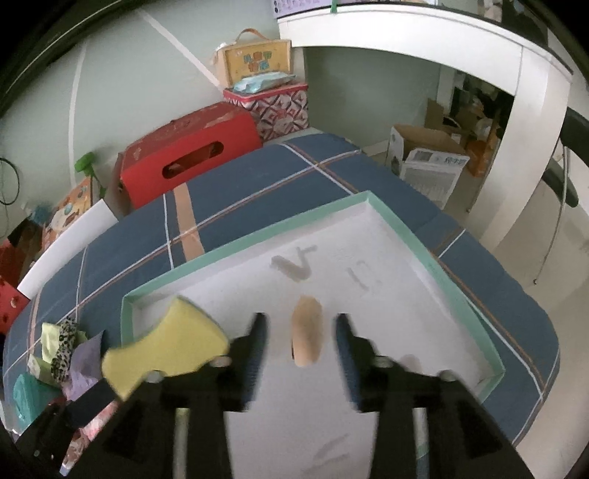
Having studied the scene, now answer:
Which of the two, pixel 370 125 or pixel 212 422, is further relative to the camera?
pixel 370 125

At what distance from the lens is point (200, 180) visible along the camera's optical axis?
34.8cm

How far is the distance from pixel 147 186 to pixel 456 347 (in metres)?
0.578

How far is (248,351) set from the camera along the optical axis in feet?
0.282

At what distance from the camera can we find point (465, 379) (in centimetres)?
13.9

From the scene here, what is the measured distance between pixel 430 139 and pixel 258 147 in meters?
0.450

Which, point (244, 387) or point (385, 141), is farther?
point (385, 141)

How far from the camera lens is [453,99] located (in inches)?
38.22

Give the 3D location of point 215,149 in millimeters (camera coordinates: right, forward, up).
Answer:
(-187, 441, 250)

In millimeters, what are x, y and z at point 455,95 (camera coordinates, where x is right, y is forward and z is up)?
(1066, 940, 1114)

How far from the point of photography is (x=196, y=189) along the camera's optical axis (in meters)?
0.333

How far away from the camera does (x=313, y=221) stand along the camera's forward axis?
230 millimetres

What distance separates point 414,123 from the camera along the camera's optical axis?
1108 millimetres

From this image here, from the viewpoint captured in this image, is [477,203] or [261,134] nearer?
[477,203]

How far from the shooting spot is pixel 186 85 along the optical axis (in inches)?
18.33

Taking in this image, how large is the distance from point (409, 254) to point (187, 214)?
0.954ft

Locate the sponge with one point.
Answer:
(166, 346)

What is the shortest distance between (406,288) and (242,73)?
0.656 m
